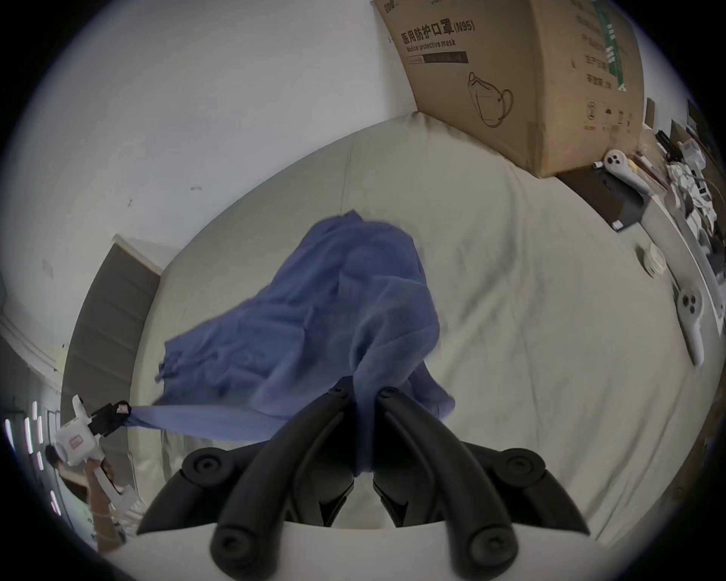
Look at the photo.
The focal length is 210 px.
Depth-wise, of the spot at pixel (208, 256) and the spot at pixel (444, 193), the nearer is the spot at pixel (444, 193).
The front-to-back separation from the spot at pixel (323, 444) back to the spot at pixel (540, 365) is 9.6 cm.
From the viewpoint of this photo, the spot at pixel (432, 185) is 33.4 cm away.
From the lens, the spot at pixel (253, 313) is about 30.9 cm away.
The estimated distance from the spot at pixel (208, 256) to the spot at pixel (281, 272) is 44.1 cm.
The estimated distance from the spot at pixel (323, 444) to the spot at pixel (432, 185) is 38.5 cm.
